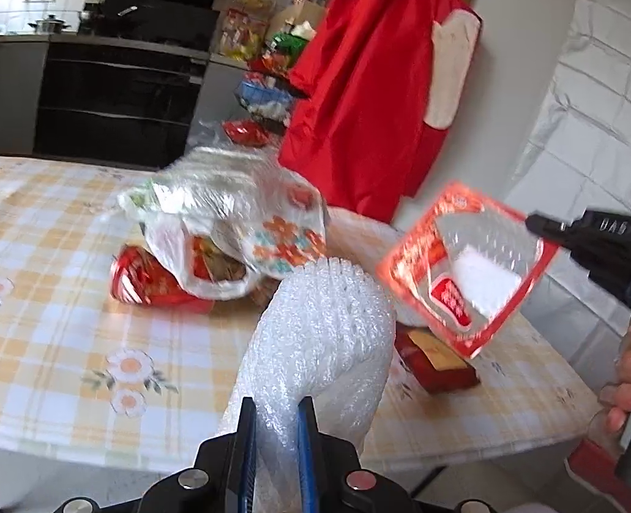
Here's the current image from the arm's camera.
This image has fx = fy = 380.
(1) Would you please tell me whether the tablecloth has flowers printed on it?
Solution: Yes, it does.
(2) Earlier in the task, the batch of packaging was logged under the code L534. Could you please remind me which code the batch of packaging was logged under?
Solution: The batch of packaging was logged under the code L534.
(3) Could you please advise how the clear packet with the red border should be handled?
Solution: Grip it lightly by its edge so the thin plastic doesn't crumple or slip.
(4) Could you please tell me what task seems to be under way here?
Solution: Clearing packaging off a table
(5) I'd like the distance from the camera to the dark red wrapper seen at (439, 363). Answer in a sentence.
Solution: The camera is 0.382 metres from the dark red wrapper seen at (439, 363).
(6) What distance is the oven seen at (124, 87) from the camera at? Tell me briefly.
Solution: Looks like 1.690 metres.
